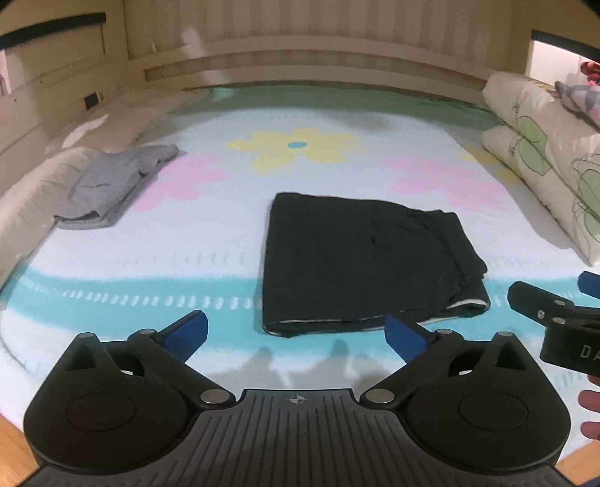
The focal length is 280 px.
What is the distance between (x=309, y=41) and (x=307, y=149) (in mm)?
694

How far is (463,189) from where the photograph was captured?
1.752 feet

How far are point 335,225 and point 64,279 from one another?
1.502ft

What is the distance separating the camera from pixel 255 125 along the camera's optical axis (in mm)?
763

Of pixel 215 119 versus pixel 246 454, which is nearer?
pixel 246 454

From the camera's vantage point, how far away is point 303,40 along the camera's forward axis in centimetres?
92.5

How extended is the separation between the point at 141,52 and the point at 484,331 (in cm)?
158.2

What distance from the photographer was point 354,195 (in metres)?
0.50

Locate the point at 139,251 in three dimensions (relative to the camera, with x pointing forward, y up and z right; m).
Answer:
(0.403, 0.008, -0.263)

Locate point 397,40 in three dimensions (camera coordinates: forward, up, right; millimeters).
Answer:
(915, 929, 406)

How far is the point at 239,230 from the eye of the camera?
0.43 meters

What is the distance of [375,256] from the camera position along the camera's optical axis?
0.35 metres

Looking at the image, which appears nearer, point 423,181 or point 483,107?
point 423,181

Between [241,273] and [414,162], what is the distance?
19.09 inches

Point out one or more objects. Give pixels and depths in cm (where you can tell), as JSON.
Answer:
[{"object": "long pillow", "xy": [26, 195]}, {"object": "folded grey garment", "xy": [113, 187], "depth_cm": 48.5}]

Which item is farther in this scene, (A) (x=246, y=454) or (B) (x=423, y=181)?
(B) (x=423, y=181)

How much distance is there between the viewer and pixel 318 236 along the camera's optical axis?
1.254 feet

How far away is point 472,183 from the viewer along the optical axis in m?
0.56
